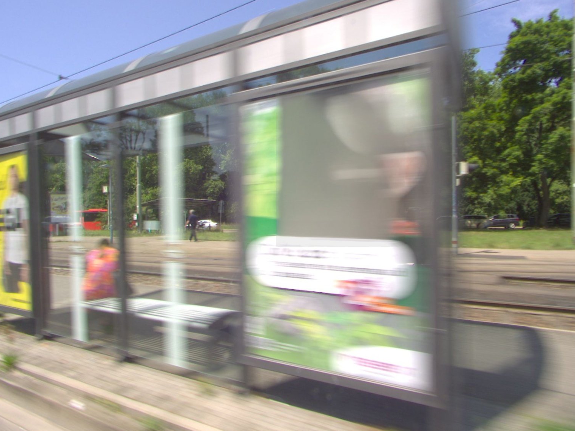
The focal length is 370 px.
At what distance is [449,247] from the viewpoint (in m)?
1.98

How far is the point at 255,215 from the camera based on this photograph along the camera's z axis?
103 inches

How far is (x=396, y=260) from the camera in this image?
6.96 feet

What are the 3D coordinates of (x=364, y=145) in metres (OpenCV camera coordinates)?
(0.46, -0.40, 2.22)

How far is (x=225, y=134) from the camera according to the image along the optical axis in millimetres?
4718

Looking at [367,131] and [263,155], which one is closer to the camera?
[367,131]

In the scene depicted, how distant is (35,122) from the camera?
4.02 m

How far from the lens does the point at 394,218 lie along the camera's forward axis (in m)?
2.14

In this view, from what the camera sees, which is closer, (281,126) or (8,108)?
(281,126)

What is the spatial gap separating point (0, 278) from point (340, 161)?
4469 millimetres

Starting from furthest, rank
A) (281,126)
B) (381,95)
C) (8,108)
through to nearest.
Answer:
(8,108) → (281,126) → (381,95)

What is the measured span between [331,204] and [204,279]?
24.4 feet

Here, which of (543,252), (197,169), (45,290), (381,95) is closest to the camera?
(381,95)

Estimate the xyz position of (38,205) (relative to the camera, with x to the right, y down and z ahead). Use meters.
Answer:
(-2.73, -0.11, 4.04)

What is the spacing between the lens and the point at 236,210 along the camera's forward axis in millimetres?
2661

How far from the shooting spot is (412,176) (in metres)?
2.07

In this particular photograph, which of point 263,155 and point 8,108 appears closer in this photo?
point 263,155

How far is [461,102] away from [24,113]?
4468 mm

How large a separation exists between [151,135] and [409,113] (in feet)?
14.2

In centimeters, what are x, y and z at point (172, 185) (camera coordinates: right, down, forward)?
(-94, -23, 304)

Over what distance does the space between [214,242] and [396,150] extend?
19258mm

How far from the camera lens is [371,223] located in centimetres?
220

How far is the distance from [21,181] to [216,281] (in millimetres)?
5462
